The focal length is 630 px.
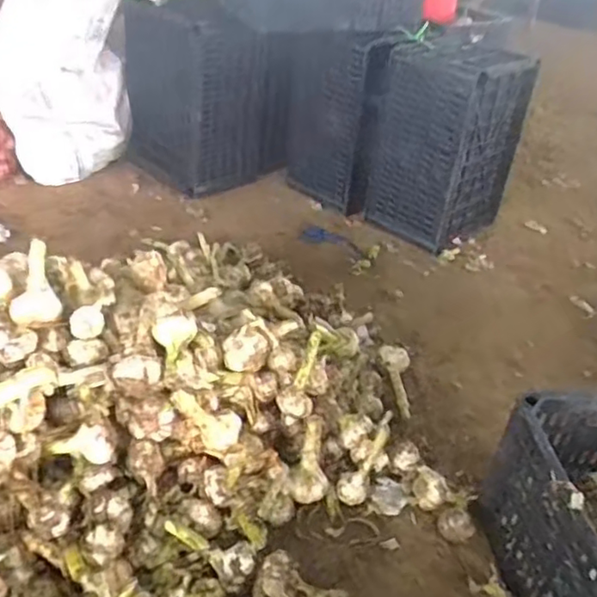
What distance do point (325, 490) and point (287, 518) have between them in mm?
67

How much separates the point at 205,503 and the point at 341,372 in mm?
322

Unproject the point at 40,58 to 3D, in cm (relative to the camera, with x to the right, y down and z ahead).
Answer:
(-61.6, -57.3, 150.0)

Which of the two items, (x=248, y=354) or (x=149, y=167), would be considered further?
(x=149, y=167)

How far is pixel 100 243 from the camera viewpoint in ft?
4.742

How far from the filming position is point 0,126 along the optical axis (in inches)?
64.21

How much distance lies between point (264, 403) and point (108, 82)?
110.2cm

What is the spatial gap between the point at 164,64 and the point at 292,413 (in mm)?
1077

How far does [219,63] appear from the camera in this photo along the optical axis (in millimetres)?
1568

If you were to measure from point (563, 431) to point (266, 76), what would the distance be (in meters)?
1.169

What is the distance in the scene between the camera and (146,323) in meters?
0.846

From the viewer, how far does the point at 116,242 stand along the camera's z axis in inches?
57.76

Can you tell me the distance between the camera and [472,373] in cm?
118.7

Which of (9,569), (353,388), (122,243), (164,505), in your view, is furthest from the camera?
(122,243)

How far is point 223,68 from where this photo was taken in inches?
62.12

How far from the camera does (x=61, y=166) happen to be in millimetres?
1657

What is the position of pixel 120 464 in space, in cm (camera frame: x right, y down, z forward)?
(-24.1, 22.6, 85.5)

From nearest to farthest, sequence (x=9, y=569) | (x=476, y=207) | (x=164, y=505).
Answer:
(x=9, y=569), (x=164, y=505), (x=476, y=207)

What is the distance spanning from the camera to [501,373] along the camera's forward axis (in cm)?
123.5

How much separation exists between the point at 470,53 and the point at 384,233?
46.8 centimetres

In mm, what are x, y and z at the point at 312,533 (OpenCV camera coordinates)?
(20, 333, 889)

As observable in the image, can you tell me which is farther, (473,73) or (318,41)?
(318,41)

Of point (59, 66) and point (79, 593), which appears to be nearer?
point (79, 593)
